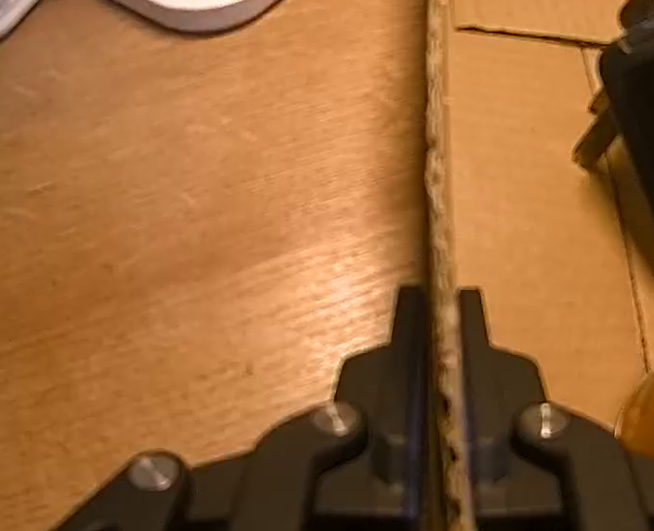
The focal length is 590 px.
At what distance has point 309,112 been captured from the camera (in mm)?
180

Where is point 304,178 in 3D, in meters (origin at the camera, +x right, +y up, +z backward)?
(-0.007, 0.025, -0.169)

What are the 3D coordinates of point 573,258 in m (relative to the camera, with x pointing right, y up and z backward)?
(0.067, 0.001, -0.151)

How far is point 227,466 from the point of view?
0.271 feet

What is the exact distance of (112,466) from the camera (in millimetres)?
130

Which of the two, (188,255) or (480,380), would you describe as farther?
(188,255)

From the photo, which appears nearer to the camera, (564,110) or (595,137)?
(595,137)

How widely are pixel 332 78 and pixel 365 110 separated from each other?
18 mm

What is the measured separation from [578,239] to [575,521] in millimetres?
107

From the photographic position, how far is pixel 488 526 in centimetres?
7.1

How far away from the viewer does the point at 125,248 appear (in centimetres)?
15.7

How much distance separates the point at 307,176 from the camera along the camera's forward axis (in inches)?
6.66

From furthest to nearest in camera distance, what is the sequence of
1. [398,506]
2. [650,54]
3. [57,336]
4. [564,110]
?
[564,110] > [57,336] > [650,54] > [398,506]

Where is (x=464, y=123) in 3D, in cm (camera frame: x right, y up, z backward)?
(4.2, 4.4, -17.4)

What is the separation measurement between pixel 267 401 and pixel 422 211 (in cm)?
6.8

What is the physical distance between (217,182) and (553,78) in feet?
0.39

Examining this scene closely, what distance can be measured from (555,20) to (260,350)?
0.525ft

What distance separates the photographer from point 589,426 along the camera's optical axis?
76mm

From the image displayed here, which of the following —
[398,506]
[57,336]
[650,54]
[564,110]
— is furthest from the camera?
[564,110]

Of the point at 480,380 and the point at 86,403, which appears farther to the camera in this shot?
the point at 86,403

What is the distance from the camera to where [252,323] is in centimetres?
14.8

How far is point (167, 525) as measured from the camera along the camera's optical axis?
0.07 m

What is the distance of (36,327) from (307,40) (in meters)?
0.13
